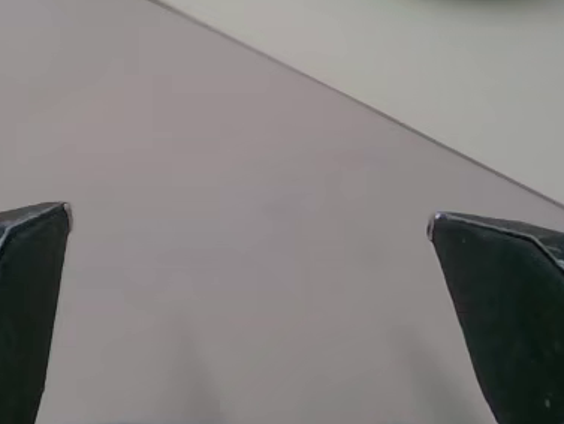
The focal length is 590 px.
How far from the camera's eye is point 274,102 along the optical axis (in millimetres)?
266

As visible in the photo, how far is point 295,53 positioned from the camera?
29.1 centimetres

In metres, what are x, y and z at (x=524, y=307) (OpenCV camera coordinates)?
(0.031, 0.012, 0.081)

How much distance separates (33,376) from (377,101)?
0.23 m

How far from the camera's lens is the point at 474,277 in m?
0.09

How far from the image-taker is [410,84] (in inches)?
11.27

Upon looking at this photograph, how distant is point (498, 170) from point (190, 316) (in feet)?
0.48

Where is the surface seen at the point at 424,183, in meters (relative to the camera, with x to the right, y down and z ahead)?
(0.057, -0.012, 0.246)

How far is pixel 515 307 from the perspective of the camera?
8.3 cm

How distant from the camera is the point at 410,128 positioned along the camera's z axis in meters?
0.27

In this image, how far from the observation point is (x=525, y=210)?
244 millimetres

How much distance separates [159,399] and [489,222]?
4.44 inches

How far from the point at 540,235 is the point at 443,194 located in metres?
0.16

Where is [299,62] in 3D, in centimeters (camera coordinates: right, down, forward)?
(0.8, -7.3, 28.7)

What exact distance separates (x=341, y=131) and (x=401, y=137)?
0.03 metres

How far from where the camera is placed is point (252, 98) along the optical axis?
0.872 feet

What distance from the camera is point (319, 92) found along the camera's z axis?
10.83 inches
